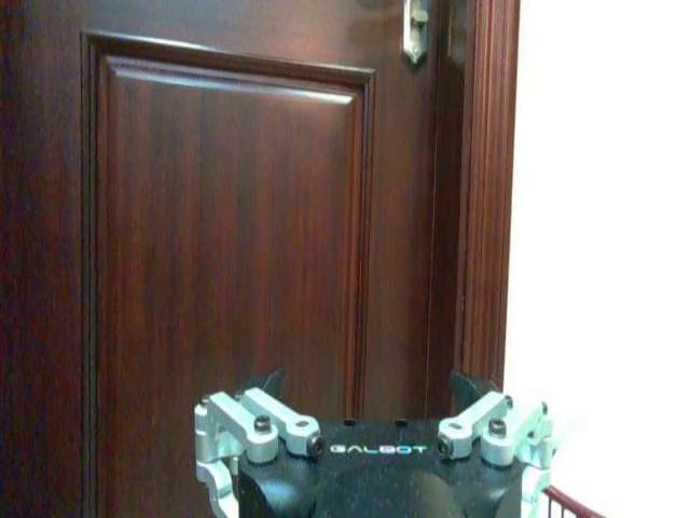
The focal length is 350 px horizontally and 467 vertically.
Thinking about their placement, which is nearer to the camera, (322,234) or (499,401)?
(499,401)

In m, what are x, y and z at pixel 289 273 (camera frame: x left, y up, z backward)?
(0.103, -0.015, -0.582)

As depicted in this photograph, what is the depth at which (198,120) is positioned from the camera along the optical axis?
1.785ft

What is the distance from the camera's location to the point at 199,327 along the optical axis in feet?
1.829

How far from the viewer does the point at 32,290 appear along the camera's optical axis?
1.660 ft

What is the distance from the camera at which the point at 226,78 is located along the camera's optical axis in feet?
1.803

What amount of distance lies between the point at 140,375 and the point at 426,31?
627 mm

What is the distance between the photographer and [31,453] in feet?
1.693

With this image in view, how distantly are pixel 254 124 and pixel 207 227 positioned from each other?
5.66 inches

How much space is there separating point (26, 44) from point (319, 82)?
1.362ft

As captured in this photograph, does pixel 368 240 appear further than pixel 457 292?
Yes

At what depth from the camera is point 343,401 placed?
1.994 feet

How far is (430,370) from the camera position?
601mm

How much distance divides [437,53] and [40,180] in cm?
63.2

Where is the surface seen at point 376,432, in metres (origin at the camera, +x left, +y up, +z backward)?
(-0.010, -0.050, -0.137)

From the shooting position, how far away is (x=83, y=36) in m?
0.507
